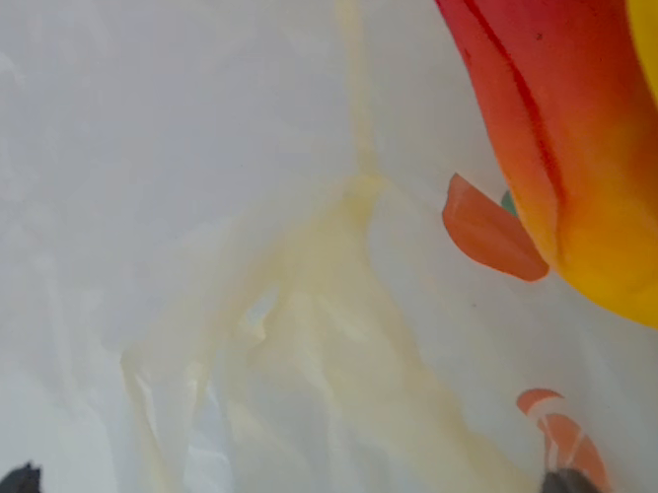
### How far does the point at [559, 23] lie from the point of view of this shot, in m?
around 0.126 metres

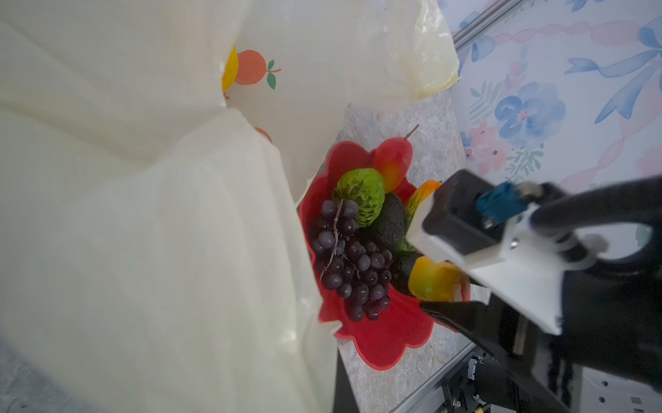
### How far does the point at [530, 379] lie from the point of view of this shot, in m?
around 0.128 metres

